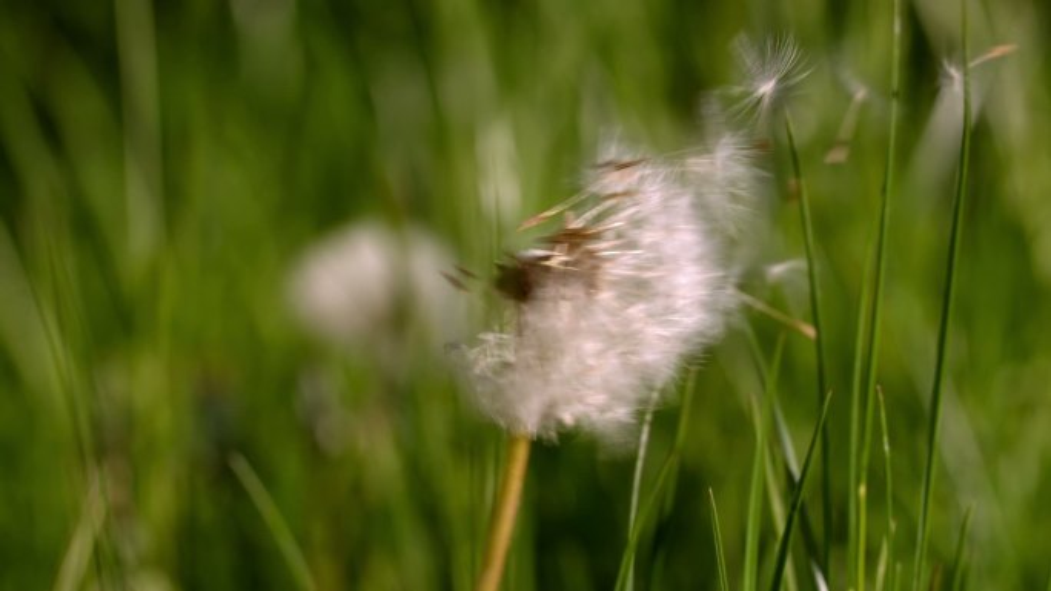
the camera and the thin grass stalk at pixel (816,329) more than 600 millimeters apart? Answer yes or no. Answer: no
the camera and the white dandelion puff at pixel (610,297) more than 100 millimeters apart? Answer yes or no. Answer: yes
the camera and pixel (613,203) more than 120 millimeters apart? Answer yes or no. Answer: yes
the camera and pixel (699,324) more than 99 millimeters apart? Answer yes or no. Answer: yes
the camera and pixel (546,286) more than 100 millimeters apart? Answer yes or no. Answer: yes
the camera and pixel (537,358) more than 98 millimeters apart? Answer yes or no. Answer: yes
